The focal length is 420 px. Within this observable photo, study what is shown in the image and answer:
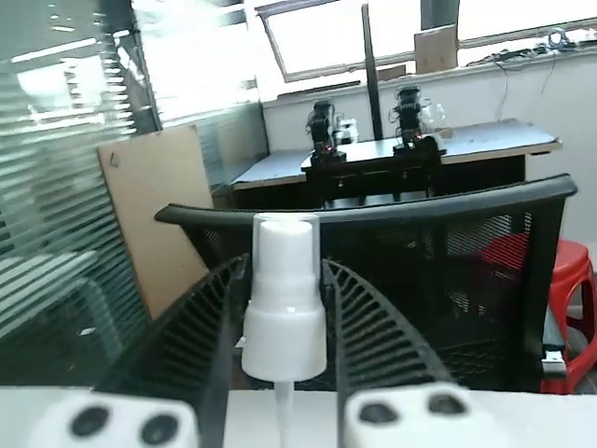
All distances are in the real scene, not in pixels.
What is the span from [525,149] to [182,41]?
1.073 metres

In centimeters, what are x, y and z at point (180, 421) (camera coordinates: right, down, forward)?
(-2.0, 3.5, 7.4)

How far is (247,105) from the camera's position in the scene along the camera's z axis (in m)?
1.711

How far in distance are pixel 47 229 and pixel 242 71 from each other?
109.9 centimetres

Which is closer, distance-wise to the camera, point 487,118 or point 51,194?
point 51,194

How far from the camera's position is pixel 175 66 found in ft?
3.872

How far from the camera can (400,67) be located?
1892 millimetres

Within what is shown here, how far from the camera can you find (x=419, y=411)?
0.248ft

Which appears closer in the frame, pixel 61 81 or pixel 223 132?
pixel 61 81

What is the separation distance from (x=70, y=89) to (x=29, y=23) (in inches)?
5.05

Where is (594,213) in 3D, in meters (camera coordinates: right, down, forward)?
(1.229, -0.020, 1.729)

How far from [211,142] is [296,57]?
840 millimetres

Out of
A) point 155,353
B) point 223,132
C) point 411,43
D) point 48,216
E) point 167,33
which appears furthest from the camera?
point 411,43

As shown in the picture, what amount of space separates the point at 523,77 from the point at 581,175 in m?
0.455

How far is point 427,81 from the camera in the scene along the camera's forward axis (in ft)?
5.911

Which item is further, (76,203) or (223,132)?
(223,132)

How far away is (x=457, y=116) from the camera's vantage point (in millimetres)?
1800

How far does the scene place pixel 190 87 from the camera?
4.108 feet

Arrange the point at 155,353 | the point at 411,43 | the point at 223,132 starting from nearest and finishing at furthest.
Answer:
the point at 155,353
the point at 223,132
the point at 411,43

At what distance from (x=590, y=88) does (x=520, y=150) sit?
630 mm

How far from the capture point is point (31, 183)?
756 millimetres

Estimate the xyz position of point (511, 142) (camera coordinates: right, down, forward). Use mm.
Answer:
(702, -243, 1368)

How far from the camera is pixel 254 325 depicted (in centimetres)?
12.8
